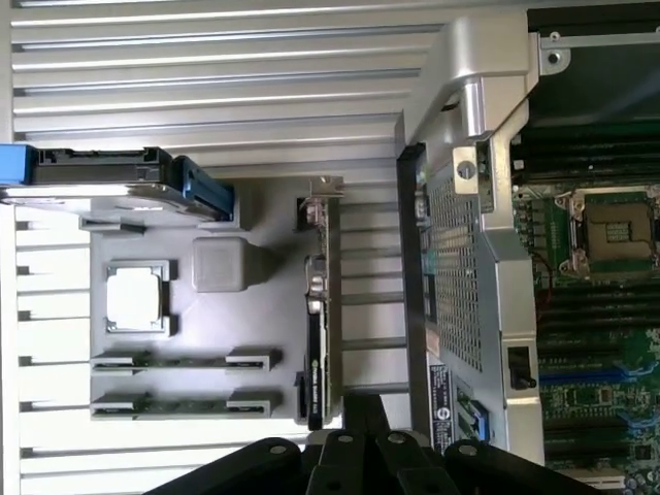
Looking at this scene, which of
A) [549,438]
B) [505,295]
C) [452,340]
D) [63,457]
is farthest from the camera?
[63,457]

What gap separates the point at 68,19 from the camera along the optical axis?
36.9 cm

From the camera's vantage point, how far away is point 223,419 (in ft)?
1.084

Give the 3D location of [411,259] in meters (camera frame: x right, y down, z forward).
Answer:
(0.070, 0.006, 0.342)

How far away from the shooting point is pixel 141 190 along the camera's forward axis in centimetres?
21.0

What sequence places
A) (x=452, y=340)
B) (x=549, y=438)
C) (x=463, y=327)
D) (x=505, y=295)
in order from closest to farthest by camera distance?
(x=505, y=295), (x=463, y=327), (x=452, y=340), (x=549, y=438)

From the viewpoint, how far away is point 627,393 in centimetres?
33.4

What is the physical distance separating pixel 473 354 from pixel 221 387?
0.220 m

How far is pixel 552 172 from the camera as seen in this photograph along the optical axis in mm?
339

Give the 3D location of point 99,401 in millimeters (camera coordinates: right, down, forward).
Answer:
(-186, 121, 326)

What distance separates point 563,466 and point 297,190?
0.319m

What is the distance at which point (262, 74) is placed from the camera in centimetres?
36.7

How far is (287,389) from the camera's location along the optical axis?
34.6cm

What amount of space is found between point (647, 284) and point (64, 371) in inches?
19.93

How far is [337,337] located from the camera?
0.351m

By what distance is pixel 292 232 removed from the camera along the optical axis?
35.3 centimetres

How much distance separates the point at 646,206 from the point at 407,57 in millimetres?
241

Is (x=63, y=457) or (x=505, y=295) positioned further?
(x=63, y=457)

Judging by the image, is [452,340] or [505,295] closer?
[505,295]

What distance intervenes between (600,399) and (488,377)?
20.5cm

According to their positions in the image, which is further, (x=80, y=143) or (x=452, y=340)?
(x=80, y=143)

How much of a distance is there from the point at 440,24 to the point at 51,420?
1.621ft

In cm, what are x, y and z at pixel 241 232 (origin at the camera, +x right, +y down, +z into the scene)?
(-7.6, -1.7, 35.3)
